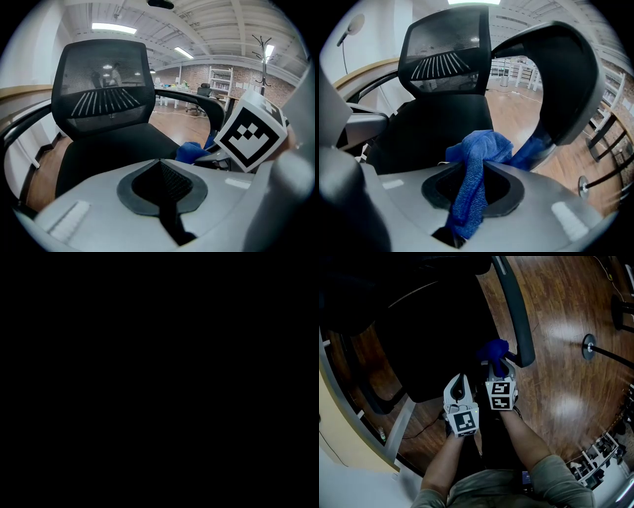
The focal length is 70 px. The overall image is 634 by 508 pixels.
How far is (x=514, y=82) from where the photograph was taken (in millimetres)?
2499

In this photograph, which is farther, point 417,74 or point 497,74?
point 497,74

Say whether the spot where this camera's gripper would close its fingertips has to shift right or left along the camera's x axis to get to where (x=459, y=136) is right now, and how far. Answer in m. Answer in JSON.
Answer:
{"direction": "left", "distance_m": 0.040}

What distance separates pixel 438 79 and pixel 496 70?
122.90 inches

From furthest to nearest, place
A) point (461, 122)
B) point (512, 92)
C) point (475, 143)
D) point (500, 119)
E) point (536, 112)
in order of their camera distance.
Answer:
point (512, 92)
point (536, 112)
point (500, 119)
point (461, 122)
point (475, 143)

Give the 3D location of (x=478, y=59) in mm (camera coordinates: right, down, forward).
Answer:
(13, -259, 241)

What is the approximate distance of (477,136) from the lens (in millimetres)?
116

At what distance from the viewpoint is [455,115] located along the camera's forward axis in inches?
10.79

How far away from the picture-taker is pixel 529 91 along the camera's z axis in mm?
1909

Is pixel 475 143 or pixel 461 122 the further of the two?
pixel 461 122

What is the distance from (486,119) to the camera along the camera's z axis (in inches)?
9.98

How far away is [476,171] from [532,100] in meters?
2.044

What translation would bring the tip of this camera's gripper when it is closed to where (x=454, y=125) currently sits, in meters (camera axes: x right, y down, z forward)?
(-0.062, -0.048, 0.129)

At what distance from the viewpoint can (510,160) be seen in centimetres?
11.5

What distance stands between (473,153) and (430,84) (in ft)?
1.397

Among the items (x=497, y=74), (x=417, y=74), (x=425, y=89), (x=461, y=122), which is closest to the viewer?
(x=461, y=122)

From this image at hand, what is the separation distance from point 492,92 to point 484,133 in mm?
1781

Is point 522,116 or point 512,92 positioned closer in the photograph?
point 522,116

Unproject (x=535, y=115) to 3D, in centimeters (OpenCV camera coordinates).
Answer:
(101.2, -15.7, 105.4)

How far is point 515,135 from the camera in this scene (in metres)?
0.770

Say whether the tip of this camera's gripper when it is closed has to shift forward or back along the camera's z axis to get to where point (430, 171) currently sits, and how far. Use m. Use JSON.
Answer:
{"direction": "back", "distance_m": 0.045}

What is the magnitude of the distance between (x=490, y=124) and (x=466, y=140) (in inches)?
5.49

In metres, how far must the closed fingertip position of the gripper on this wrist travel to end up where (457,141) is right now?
0.098

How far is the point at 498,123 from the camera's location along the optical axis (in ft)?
2.982

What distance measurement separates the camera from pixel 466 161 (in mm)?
93

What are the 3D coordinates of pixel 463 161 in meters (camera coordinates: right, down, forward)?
(-0.016, 0.052, 0.095)

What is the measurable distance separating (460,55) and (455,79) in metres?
0.111
